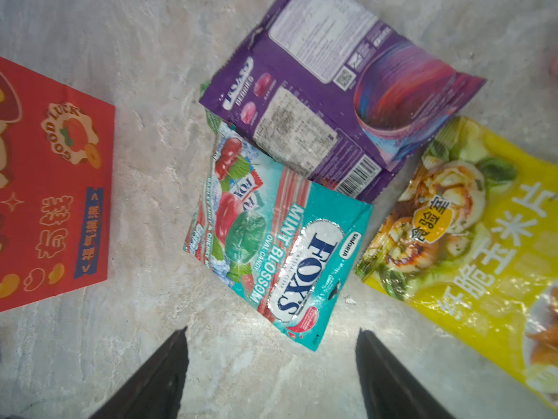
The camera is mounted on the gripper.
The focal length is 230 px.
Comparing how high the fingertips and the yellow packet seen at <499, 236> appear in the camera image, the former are lower.
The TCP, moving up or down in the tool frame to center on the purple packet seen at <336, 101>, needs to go 7.6 centimetres up.
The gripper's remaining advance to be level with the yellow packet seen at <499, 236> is 5.8 centimetres.
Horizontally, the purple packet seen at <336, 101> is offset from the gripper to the right.
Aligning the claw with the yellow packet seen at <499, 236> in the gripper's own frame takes 14.0 centimetres to the right and 1.0 centimetres up.
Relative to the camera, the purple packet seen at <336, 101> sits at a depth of 17.2 centimetres.
